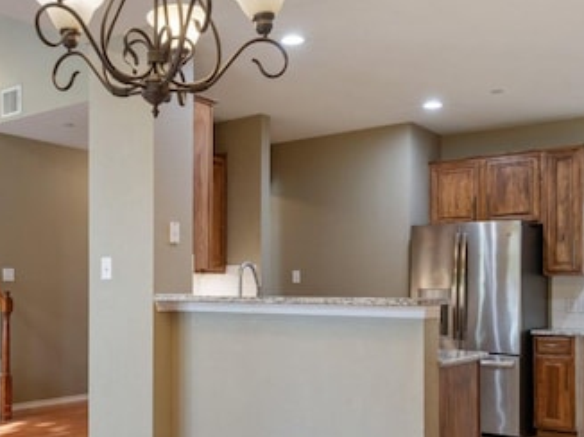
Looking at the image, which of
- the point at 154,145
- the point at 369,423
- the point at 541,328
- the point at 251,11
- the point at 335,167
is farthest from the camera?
the point at 335,167

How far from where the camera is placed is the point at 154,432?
3.58m

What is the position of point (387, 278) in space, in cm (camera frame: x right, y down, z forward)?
(86, 54, 598)

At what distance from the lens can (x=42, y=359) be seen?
21.5 feet

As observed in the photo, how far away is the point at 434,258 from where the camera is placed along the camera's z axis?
18.6 feet

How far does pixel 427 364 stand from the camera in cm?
274

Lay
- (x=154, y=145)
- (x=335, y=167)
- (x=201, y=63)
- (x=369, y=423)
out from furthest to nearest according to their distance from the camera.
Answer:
(x=335, y=167), (x=201, y=63), (x=154, y=145), (x=369, y=423)

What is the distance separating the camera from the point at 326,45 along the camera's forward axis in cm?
408

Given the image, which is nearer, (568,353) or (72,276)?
(568,353)

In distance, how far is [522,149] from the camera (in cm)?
578

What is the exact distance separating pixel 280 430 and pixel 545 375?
2.74 metres

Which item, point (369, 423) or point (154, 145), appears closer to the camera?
point (369, 423)

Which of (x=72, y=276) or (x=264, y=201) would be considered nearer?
(x=264, y=201)

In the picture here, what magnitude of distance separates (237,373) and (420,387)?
41.4 inches

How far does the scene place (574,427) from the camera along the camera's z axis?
4.82 m

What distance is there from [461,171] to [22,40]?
3836 mm

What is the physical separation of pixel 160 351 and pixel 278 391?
29.9 inches

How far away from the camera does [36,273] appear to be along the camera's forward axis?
21.9ft

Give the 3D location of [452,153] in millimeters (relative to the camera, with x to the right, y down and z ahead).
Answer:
(1501, -606, 6255)

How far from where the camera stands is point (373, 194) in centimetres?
613

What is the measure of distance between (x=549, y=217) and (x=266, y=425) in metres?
3.29

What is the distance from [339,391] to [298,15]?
6.38 feet

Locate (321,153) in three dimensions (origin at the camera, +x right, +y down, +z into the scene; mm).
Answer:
(297, -614, 6557)
